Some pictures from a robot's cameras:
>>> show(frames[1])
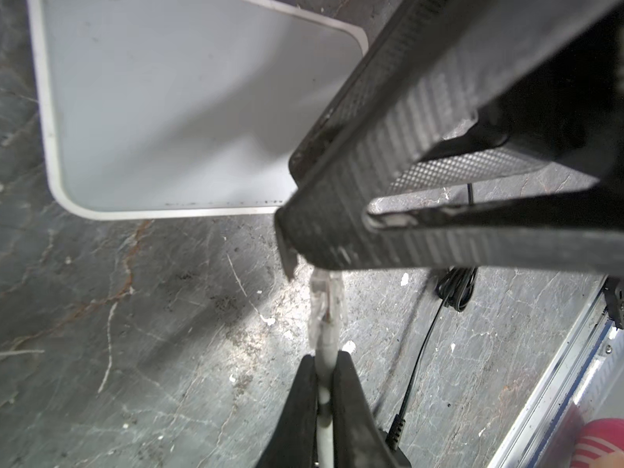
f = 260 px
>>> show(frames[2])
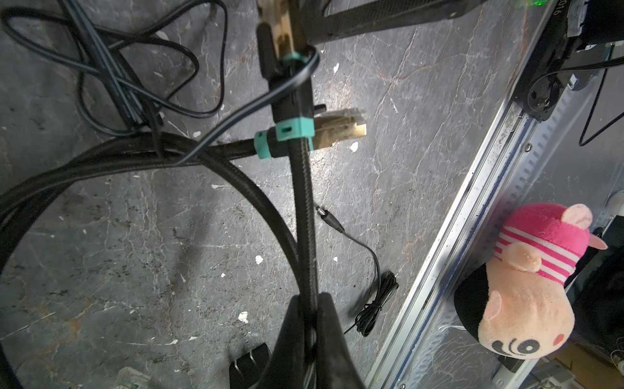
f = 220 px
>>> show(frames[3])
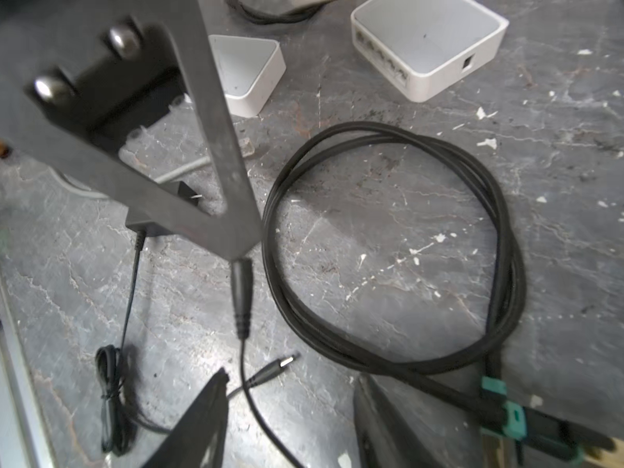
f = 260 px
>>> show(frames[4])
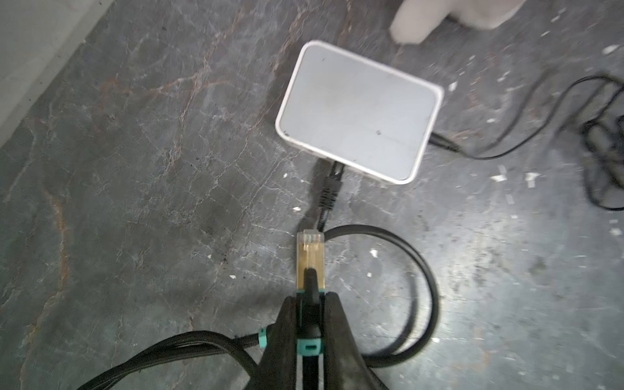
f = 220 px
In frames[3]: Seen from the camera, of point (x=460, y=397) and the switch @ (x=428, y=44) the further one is the switch @ (x=428, y=44).
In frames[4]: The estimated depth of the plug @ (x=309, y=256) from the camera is 9.0 centimeters.
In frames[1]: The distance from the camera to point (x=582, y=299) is 26.3 centimeters.
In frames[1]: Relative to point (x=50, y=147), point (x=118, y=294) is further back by 3.0 centimeters.
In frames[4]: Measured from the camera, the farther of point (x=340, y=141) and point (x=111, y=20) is point (x=111, y=20).
